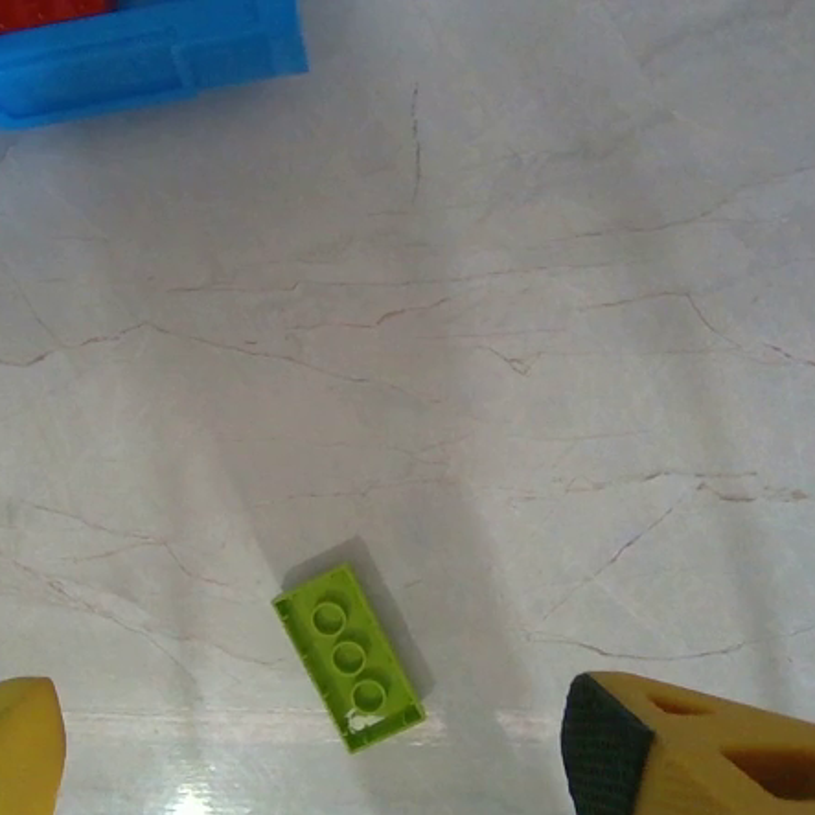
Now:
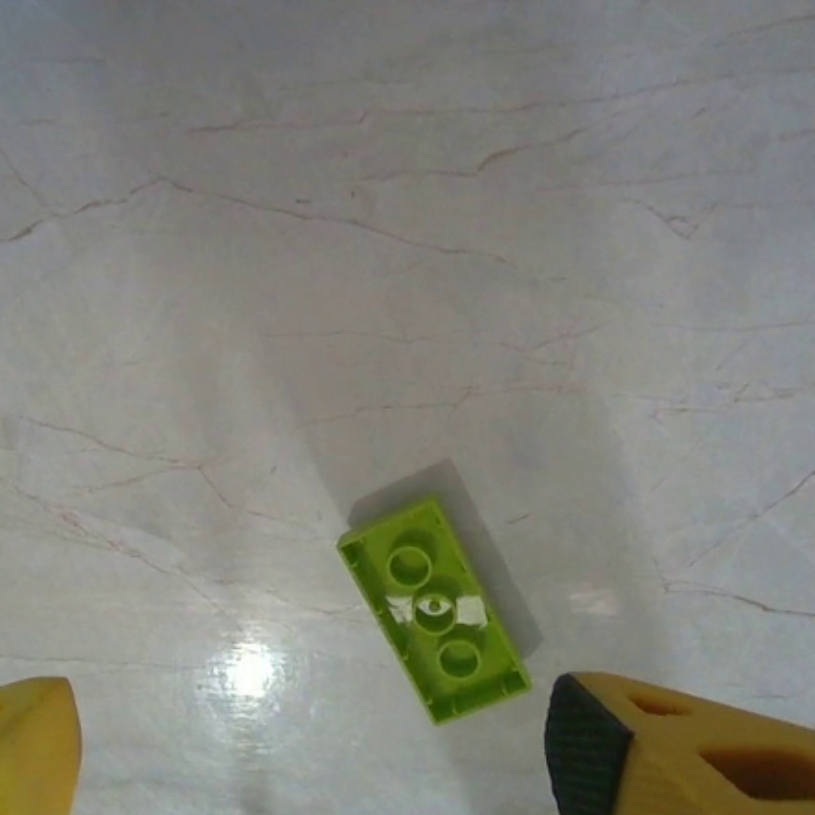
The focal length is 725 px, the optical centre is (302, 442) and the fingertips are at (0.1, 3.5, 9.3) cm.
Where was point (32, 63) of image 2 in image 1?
[54, 239]
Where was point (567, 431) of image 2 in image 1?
[447, 514]
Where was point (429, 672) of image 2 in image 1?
[345, 708]
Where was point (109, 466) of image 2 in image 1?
[92, 541]
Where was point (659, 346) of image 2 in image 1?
[510, 451]
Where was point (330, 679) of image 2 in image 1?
[264, 720]
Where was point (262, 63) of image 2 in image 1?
[223, 246]
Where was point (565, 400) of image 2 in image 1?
[444, 490]
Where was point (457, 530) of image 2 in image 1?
[366, 592]
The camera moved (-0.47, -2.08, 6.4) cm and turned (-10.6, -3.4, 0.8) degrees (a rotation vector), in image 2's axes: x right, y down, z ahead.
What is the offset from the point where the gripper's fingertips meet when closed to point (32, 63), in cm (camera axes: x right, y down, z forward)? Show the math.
In image 1: (54, 239)
Lens distortion: small
Corrected for the turn = (54, 239) rotated by (10.6, 3.4, -0.8) degrees = (81, 94)
Disparity in x = 81 - 32 = 49 px
Pixels from centre = 81 - 302 = -221 px
Depth = (focal length * move right - pixels from centre * move ahead) / disparity = (725 * (-0.47) - (-221) * 6.4) / 49 = (-340.75 - (-1414.4)) / 49 = 1073.65 / 49 = 21.9 cm
Right of the camera = (x - centre x) * depth / focal length = (32 - 302) * 21.9 / 725 = -8.2 cm
Down from the camera = (y - centre y) * depth / focal length = (63 - 442) * 21.9 / 725 = -11.4 cm
Offset = (right, down, depth) - fingertips = (-8.2, -11.4, 21.9) - (0.1, 3.5, 9.3) = (-8.3, -14.9, 12.6) cm
Between the fingers? no
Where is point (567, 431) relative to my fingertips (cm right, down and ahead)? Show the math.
In image 1: (447, 514)
Lens distortion: small
Corrected for the turn = (447, 514) rotated by (10.6, 3.4, -0.8) degrees = (492, 377)
Disparity in x = 492 - 567 = -75 px
Pixels from centre = 492 - 302 = 190 px
Depth = (focal length * move right - pixels from centre * move ahead) / disparity = (725 * (-0.47) - 190 * 6.4) / (-75) = (-340.75 - 1216) / (-75) = -1556.75 / (-75) = 20.8 cm
Right of the camera = (x - centre x) * depth / focal length = (567 - 302) * 20.8 / 725 = 7.6 cm
Down from the camera = (y - centre y) * depth / focal length = (431 - 442) * 20.8 / 725 = -0.3 cm
Offset = (right, down, depth) - fingertips = (7.6, -0.3, 20.8) - (0.1, 3.5, 9.3) = (7.5, -3.8, 11.5) cm
Between the fingers? no
